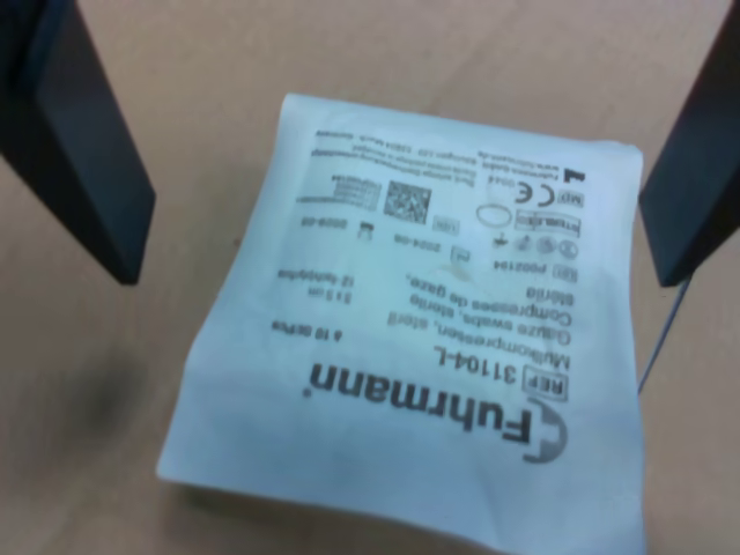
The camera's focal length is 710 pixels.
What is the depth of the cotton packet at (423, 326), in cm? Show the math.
True size: about 7.2 cm
Endpoints: (218, 296), (634, 358)
Apparent size = sqrt((634 - 218)^2 + (358 - 296)^2) = 421 px
Distance = focal length * true size / apparent size = 710 * 7.2 / 421 = 12.1 cm
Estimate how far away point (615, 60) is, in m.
0.206
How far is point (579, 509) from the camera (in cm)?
10.5
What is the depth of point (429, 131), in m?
0.143
